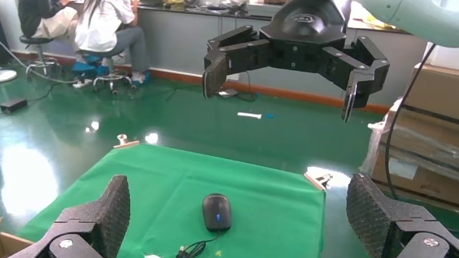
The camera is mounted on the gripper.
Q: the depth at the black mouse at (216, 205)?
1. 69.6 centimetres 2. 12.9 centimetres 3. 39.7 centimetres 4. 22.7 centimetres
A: 1
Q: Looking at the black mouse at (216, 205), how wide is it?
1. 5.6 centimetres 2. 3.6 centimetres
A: 1
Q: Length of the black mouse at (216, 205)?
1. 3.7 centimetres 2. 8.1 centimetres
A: 2
